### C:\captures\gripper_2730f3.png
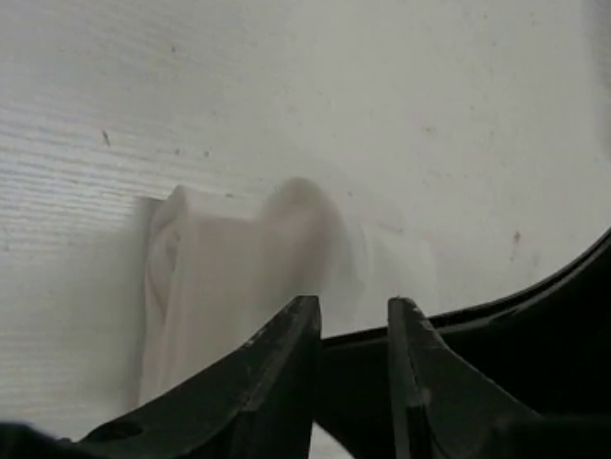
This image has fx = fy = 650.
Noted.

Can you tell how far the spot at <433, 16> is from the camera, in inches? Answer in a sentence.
The camera is separated from the spot at <433, 16> by 16.0 inches.
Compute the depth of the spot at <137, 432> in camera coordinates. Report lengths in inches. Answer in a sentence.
Along the camera's viewing axis, the spot at <137, 432> is 3.0 inches out.
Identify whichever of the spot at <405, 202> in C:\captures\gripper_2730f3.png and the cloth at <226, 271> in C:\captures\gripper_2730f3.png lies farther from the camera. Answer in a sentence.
Of the pair the spot at <405, 202> in C:\captures\gripper_2730f3.png and the cloth at <226, 271> in C:\captures\gripper_2730f3.png, the one farther out is the spot at <405, 202> in C:\captures\gripper_2730f3.png.
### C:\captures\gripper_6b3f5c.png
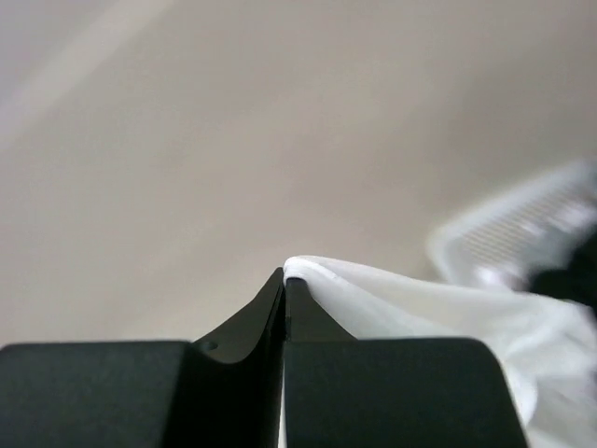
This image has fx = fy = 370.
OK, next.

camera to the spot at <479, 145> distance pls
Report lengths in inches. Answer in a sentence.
Along the camera's viewing axis, the spot at <479, 145> is 17.9 inches out.
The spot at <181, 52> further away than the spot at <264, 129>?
No
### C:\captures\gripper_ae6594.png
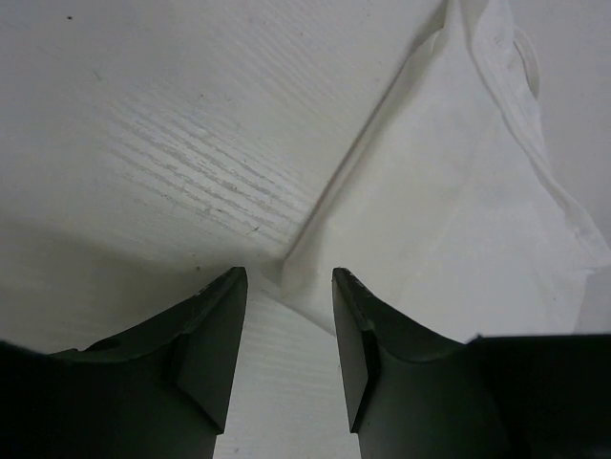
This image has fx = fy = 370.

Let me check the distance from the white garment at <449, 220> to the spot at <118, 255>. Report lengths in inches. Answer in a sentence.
Measured point to point, the white garment at <449, 220> and the spot at <118, 255> are 7.5 inches apart.
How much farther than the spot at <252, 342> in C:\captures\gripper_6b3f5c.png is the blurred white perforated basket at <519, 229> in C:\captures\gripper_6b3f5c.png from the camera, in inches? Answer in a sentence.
The range offset of the blurred white perforated basket at <519, 229> in C:\captures\gripper_6b3f5c.png beyond the spot at <252, 342> in C:\captures\gripper_6b3f5c.png is 16.8 inches.
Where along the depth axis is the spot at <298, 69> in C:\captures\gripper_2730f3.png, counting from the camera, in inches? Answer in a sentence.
The spot at <298, 69> in C:\captures\gripper_2730f3.png sits 12.6 inches from the camera.
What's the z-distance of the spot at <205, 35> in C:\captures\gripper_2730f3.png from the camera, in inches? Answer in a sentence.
From where the picture was taken, the spot at <205, 35> in C:\captures\gripper_2730f3.png is about 11.2 inches away.
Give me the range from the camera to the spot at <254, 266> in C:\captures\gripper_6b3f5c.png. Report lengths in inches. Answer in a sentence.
The distance between the camera and the spot at <254, 266> in C:\captures\gripper_6b3f5c.png comes out to 21.2 inches.
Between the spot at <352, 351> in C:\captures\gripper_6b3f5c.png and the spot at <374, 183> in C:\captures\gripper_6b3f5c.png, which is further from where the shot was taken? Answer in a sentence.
Looking at the spot at <374, 183> in C:\captures\gripper_6b3f5c.png and the spot at <352, 351> in C:\captures\gripper_6b3f5c.png, the one further back is the spot at <374, 183> in C:\captures\gripper_6b3f5c.png.
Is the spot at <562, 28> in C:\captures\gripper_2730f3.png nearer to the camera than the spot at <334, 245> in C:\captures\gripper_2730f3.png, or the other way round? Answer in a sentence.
Between the spot at <334, 245> in C:\captures\gripper_2730f3.png and the spot at <562, 28> in C:\captures\gripper_2730f3.png, the one that comes first in depth is the spot at <334, 245> in C:\captures\gripper_2730f3.png.
